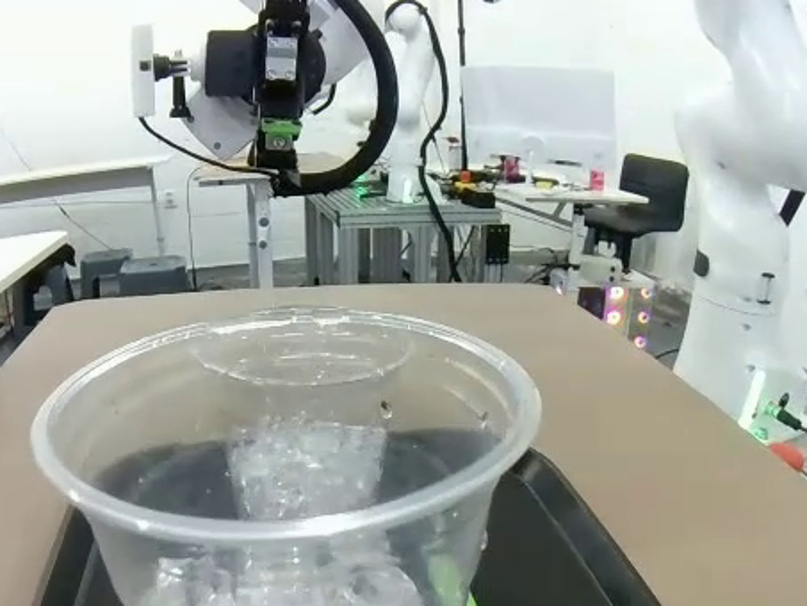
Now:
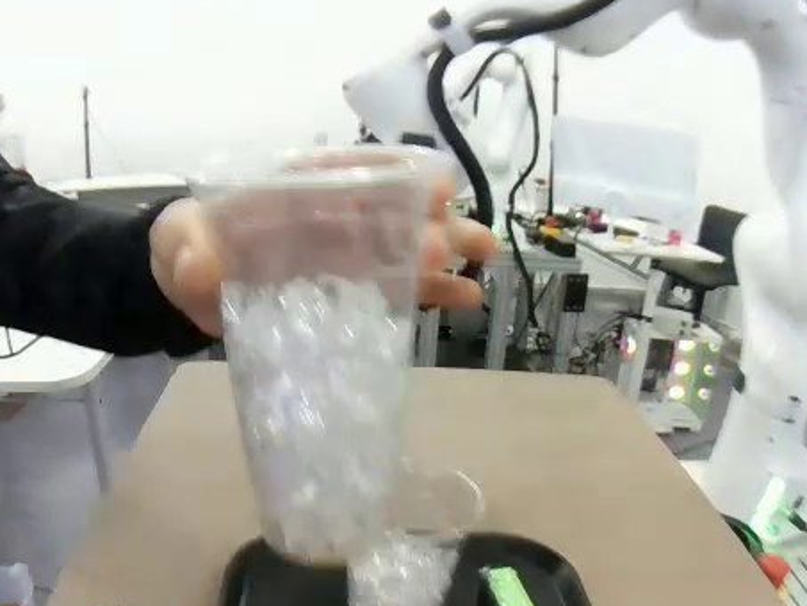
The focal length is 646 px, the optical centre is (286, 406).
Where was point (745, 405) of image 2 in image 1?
[711, 293]
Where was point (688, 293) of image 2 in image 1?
[613, 247]
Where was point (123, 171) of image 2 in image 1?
[26, 169]
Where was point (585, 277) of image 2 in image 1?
[506, 227]
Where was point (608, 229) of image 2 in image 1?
[526, 179]
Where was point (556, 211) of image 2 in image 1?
[471, 168]
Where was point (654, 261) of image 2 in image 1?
[577, 206]
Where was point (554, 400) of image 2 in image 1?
[492, 304]
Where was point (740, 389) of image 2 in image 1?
[701, 276]
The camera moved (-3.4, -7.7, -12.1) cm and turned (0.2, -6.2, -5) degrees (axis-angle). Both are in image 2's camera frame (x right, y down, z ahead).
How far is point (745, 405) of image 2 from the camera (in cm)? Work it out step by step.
Match in image 1: (711, 293)
Lens distortion: too large to triangulate
Depth ≈ 65.2 cm
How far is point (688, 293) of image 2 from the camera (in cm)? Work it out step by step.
Match in image 1: (613, 247)
Lens distortion: too large to triangulate
Depth ≈ 320.7 cm
